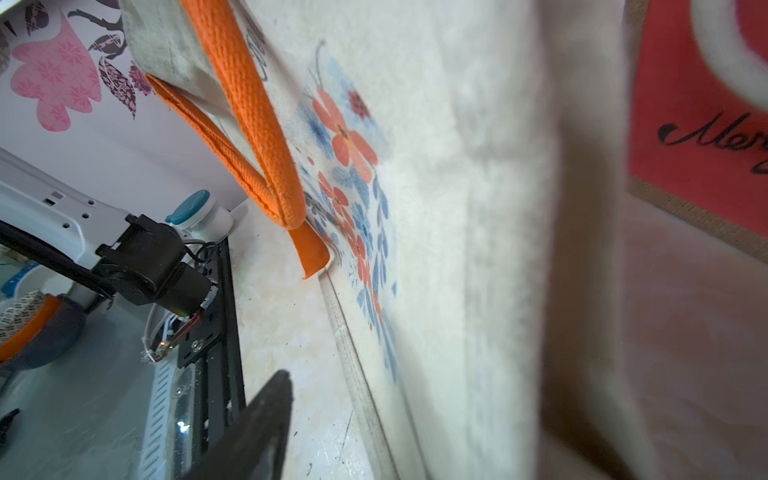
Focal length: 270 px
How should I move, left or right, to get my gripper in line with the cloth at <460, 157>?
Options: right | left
right
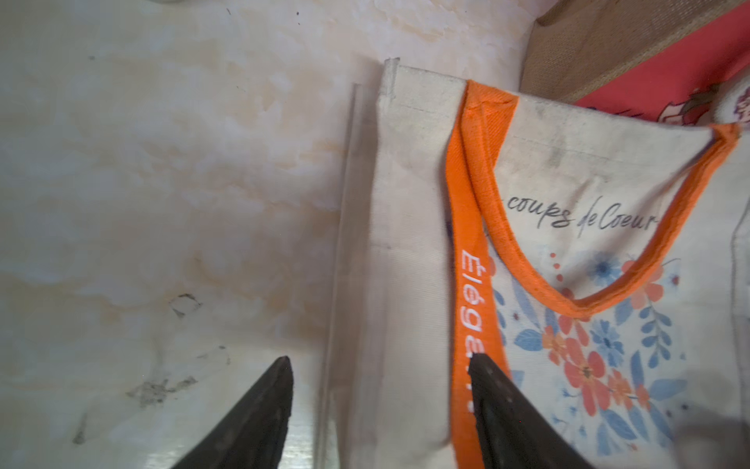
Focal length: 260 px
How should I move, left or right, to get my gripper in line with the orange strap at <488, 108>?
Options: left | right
right
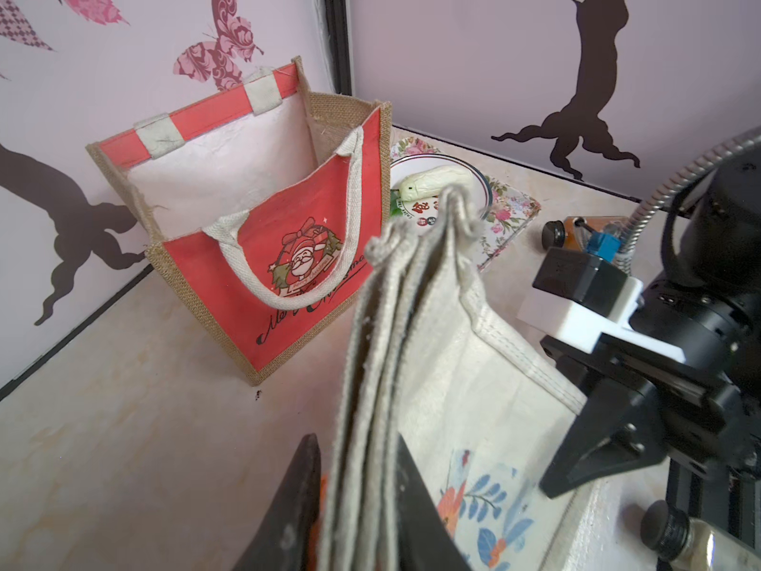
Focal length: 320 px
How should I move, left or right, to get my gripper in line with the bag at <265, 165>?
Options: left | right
left
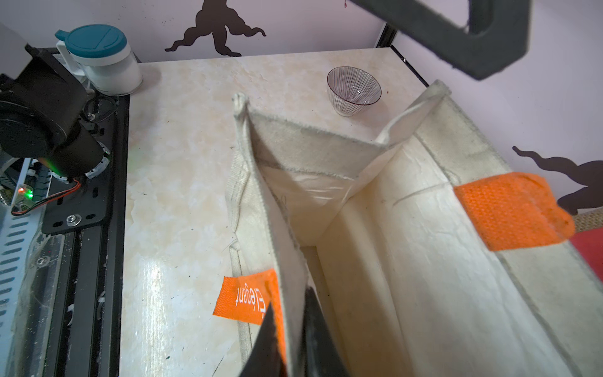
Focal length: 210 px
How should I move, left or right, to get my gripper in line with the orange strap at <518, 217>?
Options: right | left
right
